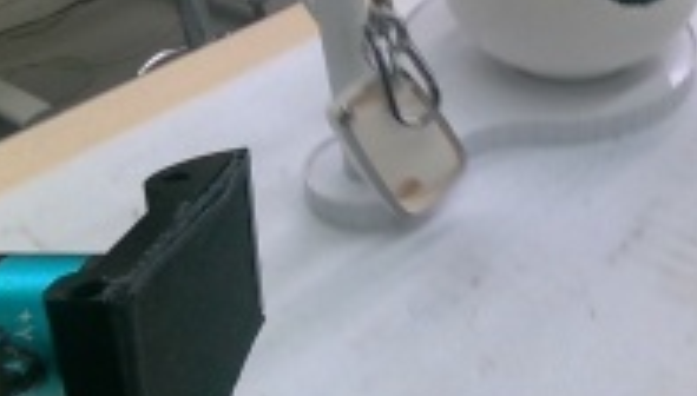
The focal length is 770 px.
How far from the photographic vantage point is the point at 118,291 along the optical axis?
0.07 meters

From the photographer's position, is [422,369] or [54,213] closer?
[422,369]

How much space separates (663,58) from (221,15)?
5.107ft

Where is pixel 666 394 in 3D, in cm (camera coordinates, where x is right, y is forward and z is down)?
(11.2, 25.9, 7.0)

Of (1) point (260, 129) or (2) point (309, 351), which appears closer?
(2) point (309, 351)

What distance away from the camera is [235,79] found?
0.45m

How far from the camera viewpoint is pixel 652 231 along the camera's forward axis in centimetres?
31.7

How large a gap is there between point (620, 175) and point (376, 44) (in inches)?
5.25

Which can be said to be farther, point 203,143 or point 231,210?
point 203,143

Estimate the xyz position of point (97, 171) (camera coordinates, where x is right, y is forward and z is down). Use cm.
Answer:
(-12.3, 40.1, -1.3)

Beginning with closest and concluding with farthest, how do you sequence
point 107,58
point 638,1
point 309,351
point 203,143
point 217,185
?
point 217,185 → point 309,351 → point 638,1 → point 203,143 → point 107,58

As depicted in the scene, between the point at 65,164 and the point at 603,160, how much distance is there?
26.8cm

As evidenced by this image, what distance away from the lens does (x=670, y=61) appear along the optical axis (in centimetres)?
39.1

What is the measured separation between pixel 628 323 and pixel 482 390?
0.06 meters

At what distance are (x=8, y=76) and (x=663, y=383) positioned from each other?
5.884 ft

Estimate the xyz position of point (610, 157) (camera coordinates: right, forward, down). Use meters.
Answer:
(0.126, 0.358, -0.020)

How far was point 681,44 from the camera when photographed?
40.1 centimetres

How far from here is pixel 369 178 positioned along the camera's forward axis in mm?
327

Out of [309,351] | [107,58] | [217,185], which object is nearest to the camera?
[217,185]

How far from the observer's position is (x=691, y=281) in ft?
0.97

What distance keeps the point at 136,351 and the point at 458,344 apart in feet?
0.74

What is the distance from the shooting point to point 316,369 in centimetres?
29.0

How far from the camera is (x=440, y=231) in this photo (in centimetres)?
33.5
